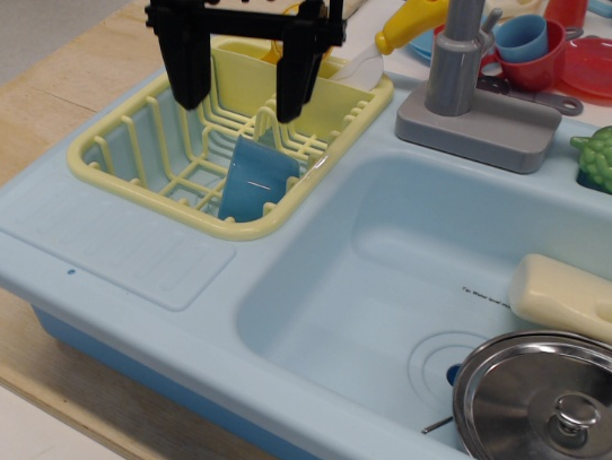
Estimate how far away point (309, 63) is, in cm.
32.4
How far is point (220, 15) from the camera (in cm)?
33.7
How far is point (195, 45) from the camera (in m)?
0.361
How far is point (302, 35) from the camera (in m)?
0.315
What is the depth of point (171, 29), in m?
0.340
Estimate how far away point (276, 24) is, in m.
0.327
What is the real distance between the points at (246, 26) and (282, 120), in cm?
4.8
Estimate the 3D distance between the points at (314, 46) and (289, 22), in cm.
1.7
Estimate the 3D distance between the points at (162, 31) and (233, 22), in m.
0.036
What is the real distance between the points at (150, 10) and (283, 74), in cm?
7.9
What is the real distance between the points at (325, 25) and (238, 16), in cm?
4.4
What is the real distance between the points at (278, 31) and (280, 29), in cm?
0.1
